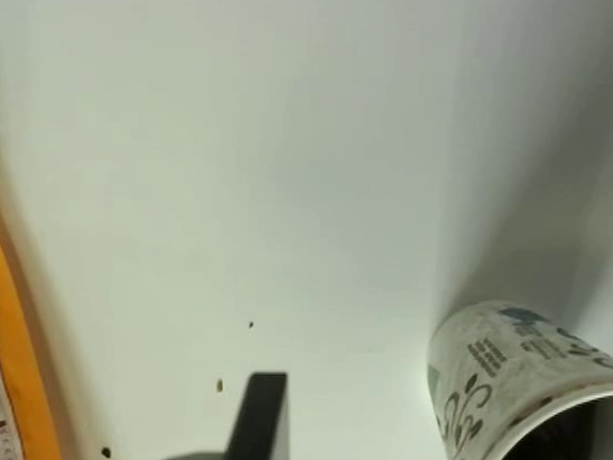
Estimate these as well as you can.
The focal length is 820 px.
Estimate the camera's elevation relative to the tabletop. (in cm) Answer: The camera is at 33.1 cm.
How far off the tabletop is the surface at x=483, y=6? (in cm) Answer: It's 0.0 cm up.
